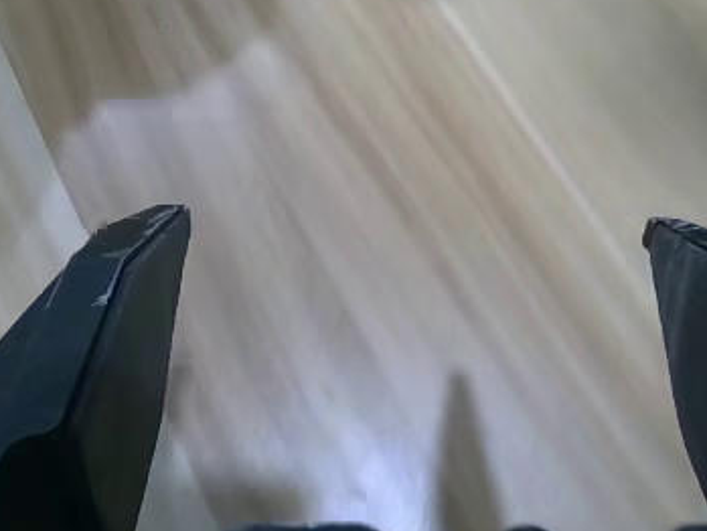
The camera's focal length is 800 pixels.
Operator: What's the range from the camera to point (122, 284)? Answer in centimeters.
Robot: 10.1 centimeters
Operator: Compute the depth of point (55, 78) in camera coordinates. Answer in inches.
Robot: 9.9 inches
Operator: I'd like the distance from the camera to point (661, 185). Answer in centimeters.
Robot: 25.0 centimeters
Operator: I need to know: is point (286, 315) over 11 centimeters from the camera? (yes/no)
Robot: yes
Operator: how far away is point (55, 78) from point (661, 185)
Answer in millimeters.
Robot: 195 millimeters
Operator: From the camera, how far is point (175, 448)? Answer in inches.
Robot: 8.5 inches
